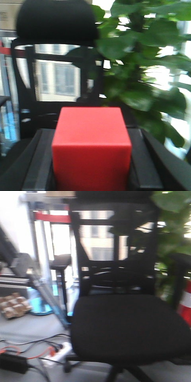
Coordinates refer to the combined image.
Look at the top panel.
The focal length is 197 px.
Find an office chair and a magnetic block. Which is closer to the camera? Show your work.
Office chair: pixel (57, 24), depth ≈ 91.8 cm
Magnetic block: pixel (92, 149), depth ≈ 7.8 cm
Depths: 7.8 < 91.8
Closer: magnetic block
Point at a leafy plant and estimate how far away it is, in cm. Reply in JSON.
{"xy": [148, 59], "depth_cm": 91.4}
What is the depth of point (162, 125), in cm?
112.0
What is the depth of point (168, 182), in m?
0.07
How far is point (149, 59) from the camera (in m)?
0.93
